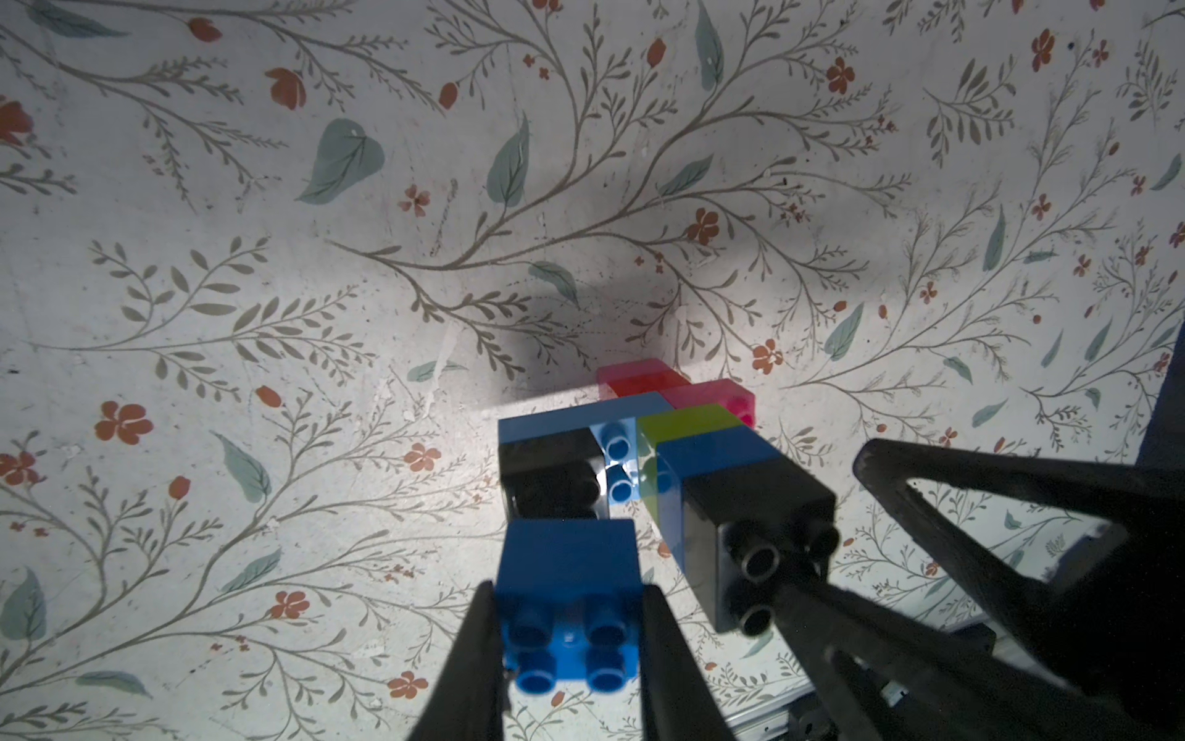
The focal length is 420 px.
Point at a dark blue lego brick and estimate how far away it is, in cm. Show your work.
Location: (569, 575)
Edge pixels: (497, 606), (640, 606)
Size in pixels = 640 − 497 = 143 px
Physical size ≈ 3.0 cm
Distance from the camera = focal length × physical size / size in pixels = 420 × 3.0 / 143 = 8.8 cm
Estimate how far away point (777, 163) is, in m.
0.197
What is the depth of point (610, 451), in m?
0.146
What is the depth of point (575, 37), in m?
0.160
